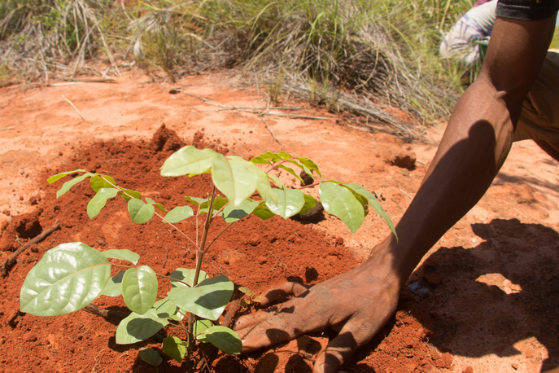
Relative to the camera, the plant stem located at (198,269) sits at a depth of 50.0 cm.
